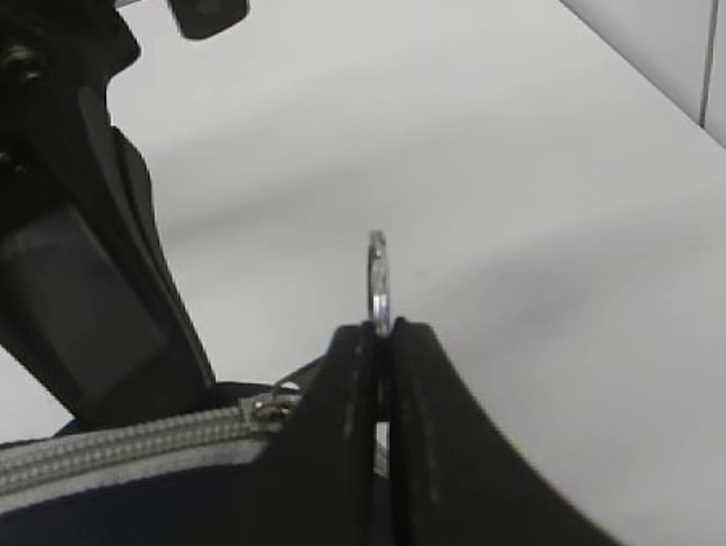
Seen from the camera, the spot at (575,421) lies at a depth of 36.0 cm.
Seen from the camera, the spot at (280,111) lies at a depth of 58.0 cm.
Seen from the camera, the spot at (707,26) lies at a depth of 43.8 cm.
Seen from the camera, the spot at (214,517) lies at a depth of 7.4 cm.
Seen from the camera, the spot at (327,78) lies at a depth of 59.6 cm.
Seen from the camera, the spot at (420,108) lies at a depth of 54.4 cm.
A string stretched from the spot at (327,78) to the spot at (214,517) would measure 54.9 cm.
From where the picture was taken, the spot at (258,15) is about 69.0 cm away.
